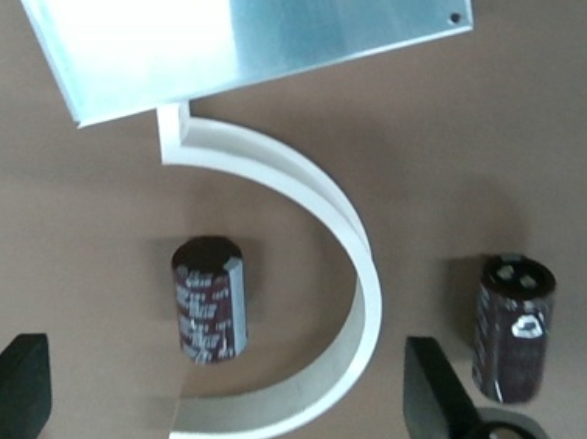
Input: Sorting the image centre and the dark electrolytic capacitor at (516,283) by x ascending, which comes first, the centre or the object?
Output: the centre
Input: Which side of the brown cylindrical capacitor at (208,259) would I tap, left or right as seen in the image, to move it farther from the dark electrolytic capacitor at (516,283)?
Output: right
